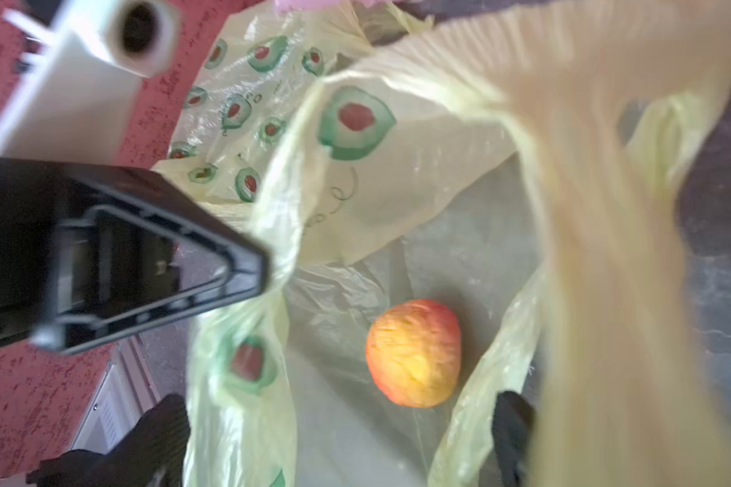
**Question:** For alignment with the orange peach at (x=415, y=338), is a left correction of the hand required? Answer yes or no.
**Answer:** No.

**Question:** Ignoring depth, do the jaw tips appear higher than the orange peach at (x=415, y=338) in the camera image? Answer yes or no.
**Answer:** No.

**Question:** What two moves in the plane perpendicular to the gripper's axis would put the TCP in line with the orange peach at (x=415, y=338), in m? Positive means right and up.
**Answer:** 0.055, -0.103

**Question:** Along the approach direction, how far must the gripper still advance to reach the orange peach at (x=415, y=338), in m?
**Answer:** 0.130

